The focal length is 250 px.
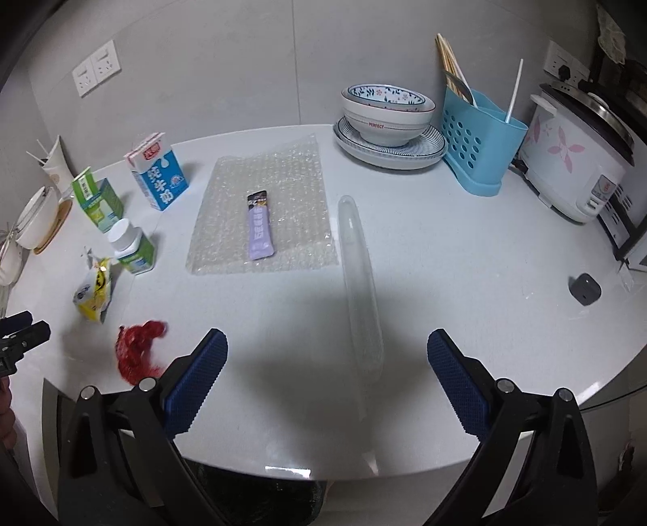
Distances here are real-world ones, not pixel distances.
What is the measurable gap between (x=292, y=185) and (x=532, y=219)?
0.39 m

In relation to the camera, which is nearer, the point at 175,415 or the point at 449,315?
the point at 175,415

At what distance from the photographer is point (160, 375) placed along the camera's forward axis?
0.608 ft

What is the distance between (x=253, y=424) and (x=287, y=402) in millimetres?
38

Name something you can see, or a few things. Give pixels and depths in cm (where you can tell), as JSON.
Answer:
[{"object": "blue utensil holder", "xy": [477, 141], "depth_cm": 28.2}, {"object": "purple sachet", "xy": [260, 226], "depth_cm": 27.9}, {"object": "rice cooker", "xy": [574, 161]}, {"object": "long clear plastic sleeve", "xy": [360, 291]}]

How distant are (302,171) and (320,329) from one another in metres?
0.23

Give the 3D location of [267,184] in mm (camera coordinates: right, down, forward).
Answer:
(-88, -114, 334)

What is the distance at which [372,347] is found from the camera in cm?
21.3

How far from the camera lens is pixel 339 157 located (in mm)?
376

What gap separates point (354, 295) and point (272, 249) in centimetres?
9.9

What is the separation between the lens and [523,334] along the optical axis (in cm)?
21.0

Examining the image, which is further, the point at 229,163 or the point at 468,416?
the point at 229,163

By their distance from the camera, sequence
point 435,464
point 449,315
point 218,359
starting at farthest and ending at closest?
1. point 449,315
2. point 435,464
3. point 218,359

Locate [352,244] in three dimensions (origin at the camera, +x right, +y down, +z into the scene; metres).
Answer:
(0.026, -0.023, 0.278)

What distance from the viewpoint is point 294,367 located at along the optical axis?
204 mm

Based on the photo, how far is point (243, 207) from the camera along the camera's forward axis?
31.0 cm

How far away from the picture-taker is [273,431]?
172 millimetres

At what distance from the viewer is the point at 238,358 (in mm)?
207
